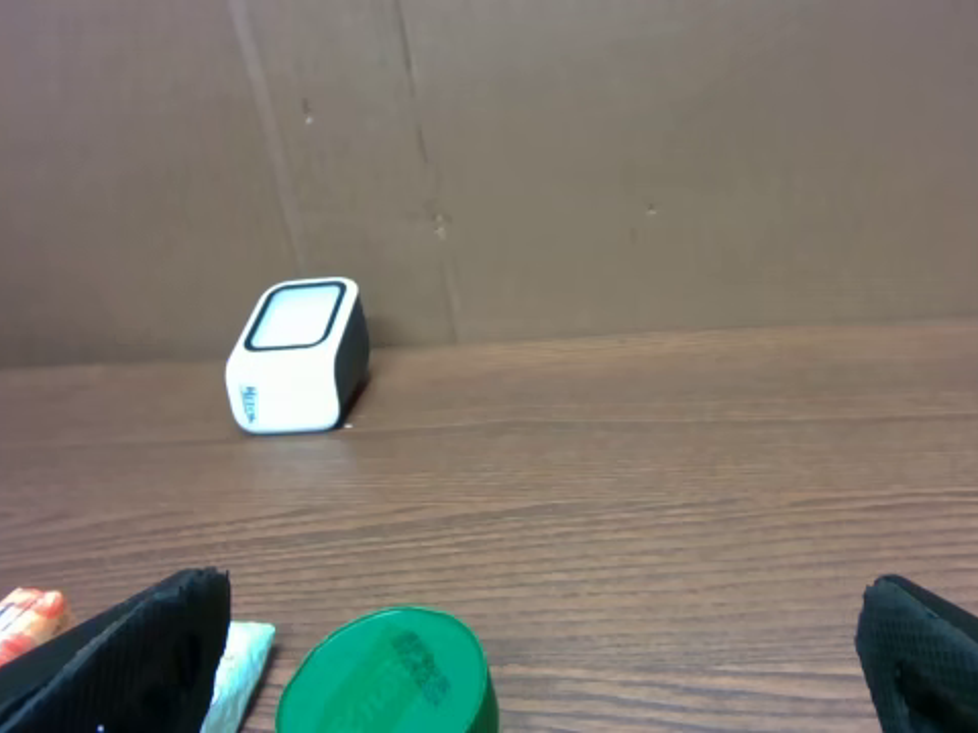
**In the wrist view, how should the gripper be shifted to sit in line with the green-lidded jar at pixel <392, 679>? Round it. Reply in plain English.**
The offset is 2 inches left and 4 inches down.

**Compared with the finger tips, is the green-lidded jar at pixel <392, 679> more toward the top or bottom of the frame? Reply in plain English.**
The green-lidded jar at pixel <392, 679> is nearer the bottom of the frame than the finger tips.

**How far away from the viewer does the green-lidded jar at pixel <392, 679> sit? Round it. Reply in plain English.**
The camera is 8 inches from the green-lidded jar at pixel <392, 679>.

